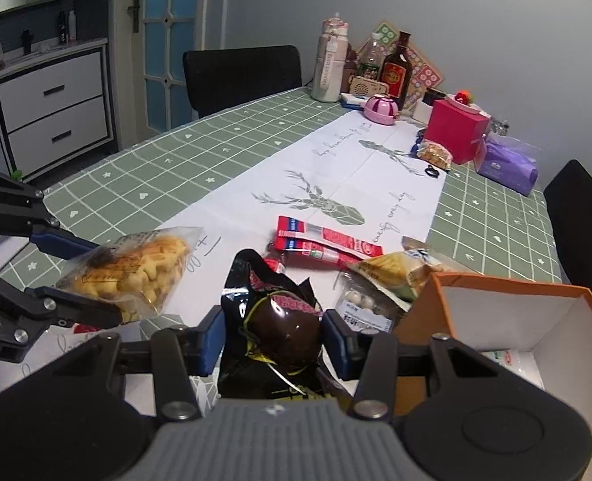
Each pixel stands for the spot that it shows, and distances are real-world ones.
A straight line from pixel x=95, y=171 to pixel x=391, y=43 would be 91.4 centimeters long.
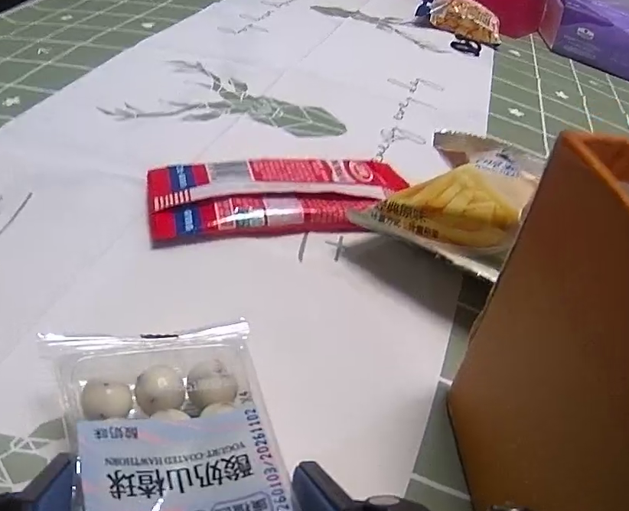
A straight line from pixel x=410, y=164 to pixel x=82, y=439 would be 27.6 centimeters long.
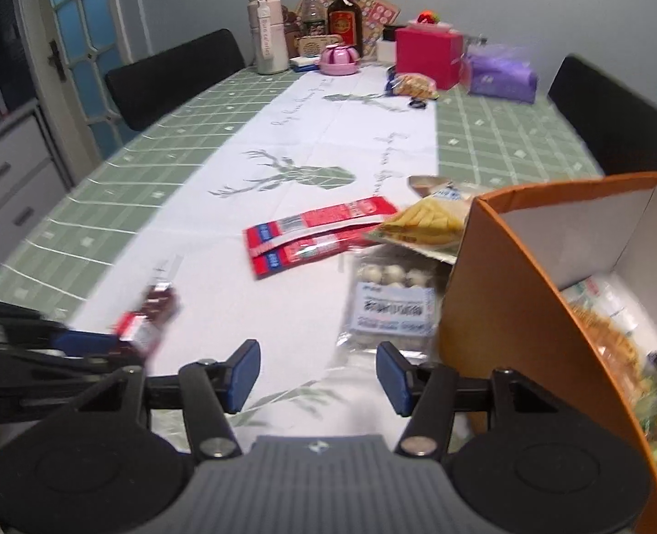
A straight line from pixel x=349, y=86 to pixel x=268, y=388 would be 61.5 centimeters long.
